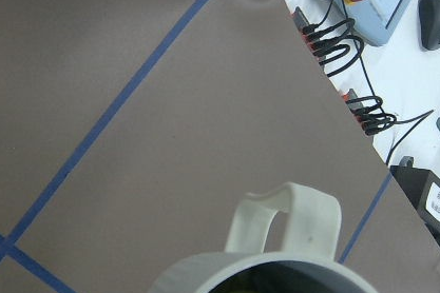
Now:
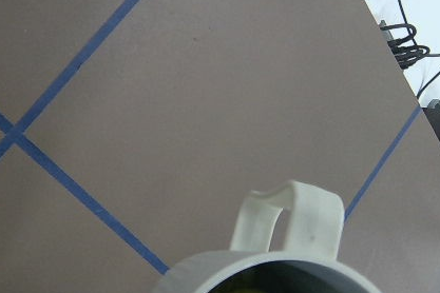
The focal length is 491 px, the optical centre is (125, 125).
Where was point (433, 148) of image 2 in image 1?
[406, 211]
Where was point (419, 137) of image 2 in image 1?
[392, 202]
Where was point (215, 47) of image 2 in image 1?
[194, 142]
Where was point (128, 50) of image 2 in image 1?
[111, 154]
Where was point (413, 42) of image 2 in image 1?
[380, 110]
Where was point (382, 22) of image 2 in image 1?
[349, 94]
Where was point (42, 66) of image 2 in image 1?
[31, 179]
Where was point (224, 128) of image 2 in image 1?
[205, 216]
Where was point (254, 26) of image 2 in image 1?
[229, 118]
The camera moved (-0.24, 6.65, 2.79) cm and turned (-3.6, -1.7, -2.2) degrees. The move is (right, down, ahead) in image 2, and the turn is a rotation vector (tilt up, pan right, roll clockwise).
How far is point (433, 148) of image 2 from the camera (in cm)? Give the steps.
Match in image 1: (406, 211)
Lens distortion: small
Without the rotation = (406, 211) rotated by (3.6, 1.7, 2.2) degrees = (420, 192)
Disparity in y = 192 - 148 = 44 px
Pixels from centre = 192 - 125 = 67 px
Depth = (focal length × move down - pixels from centre × move ahead) / disparity = (491 × 6.65 - 67 × 2.79) / 44 = (3265.15 - 186.93) / 44 = 3078.22 / 44 = 70.0 cm
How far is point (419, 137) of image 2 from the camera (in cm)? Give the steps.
Match in image 1: (392, 202)
Lens distortion: small
Without the rotation = (392, 202) rotated by (3.6, 1.7, 2.2) degrees = (406, 182)
Disparity in y = 182 - 137 = 45 px
Pixels from centre = 182 - 125 = 57 px
Depth = (focal length × move down - pixels from centre × move ahead) / disparity = (491 × 6.65 - 57 × 2.79) / 45 = (3265.15 - 159.03) / 45 = 3106.12 / 45 = 69.0 cm
